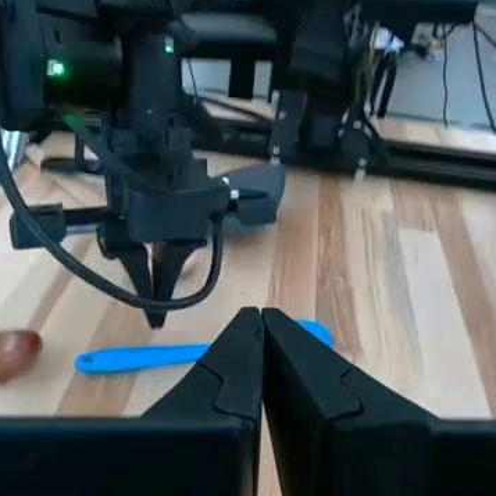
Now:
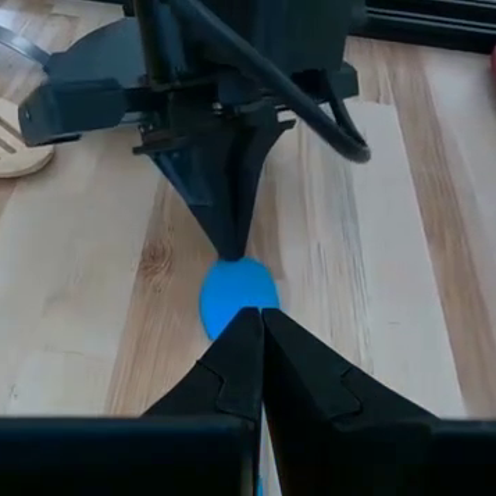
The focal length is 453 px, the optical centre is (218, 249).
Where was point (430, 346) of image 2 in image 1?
[473, 409]
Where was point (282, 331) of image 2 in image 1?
on the gripper
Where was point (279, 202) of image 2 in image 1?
[355, 300]
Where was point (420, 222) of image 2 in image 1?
[461, 320]
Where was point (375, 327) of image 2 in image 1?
[431, 392]
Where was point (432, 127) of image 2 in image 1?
[468, 250]
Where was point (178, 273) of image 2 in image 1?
hidden
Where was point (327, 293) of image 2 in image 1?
[394, 366]
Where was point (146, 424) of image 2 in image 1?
on the gripper
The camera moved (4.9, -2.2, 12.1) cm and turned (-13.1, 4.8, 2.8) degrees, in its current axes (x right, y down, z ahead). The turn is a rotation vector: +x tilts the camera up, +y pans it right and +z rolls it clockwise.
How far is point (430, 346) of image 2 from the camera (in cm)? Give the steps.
In image 1: (473, 409)
Lens distortion: small
With the camera's turn undone = (473, 409) rotated by (13.1, -4.8, -2.8) degrees = (419, 285)
Parallax in y = 285 - 346 = -61 px
Pixels from centre = 285 - 249 = 36 px
Depth = (focal length · move down - pixels from centre · move ahead) / parallax = (453 · (-2.2) - 36 · 12.1) / (-61) = (-996.6 - 435.6) / (-61) = -1432.2 / (-61) = 23.5 cm
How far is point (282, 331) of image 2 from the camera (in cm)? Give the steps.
In image 1: it moves with the camera, so can't triangulate
Depth by eye ≈ 8.8 cm
